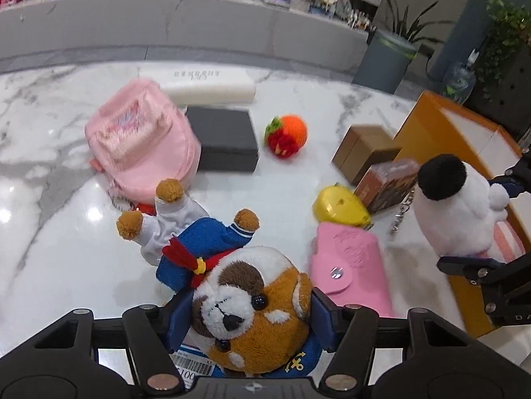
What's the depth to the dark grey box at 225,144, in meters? 0.289 meters
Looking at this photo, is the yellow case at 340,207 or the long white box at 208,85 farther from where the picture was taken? The long white box
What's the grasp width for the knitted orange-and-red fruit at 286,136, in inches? 2.1 inches
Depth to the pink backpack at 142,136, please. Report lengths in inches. 9.1 inches
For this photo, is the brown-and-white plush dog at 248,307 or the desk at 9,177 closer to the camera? The brown-and-white plush dog
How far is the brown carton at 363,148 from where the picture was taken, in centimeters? 30.4 centimeters
